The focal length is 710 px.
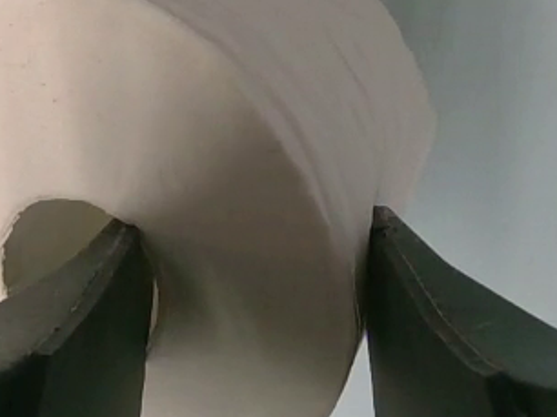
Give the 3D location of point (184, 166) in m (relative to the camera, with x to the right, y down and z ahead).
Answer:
(-0.016, -0.007, 0.122)

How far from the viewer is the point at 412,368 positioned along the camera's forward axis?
98mm

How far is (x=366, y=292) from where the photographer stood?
0.445ft

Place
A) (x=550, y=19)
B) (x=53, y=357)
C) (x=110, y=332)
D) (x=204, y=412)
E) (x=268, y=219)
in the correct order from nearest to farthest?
(x=53, y=357) < (x=110, y=332) < (x=268, y=219) < (x=204, y=412) < (x=550, y=19)

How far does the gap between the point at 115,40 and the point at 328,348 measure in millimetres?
65

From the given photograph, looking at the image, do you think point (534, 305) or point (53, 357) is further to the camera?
point (534, 305)

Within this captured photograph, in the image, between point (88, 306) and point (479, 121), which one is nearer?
point (88, 306)

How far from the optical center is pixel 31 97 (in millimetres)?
125

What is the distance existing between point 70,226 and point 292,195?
0.06 m

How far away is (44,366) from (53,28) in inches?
2.59

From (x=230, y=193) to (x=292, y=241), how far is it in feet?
0.04

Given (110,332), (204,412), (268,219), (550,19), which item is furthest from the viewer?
(550,19)

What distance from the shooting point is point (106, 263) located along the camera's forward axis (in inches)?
4.32

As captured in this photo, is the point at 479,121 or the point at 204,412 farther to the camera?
the point at 479,121

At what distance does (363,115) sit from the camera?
152mm

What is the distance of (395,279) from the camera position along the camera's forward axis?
109 mm

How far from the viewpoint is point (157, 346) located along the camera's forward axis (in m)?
0.14

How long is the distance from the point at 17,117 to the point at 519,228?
0.17 m

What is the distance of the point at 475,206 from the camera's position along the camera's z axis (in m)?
0.24

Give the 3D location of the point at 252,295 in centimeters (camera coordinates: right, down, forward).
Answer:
(-0.5, 1.5, 12.9)

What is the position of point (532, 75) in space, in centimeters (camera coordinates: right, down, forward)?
(7.9, -4.2, 22.1)

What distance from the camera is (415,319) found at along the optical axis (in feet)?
0.31
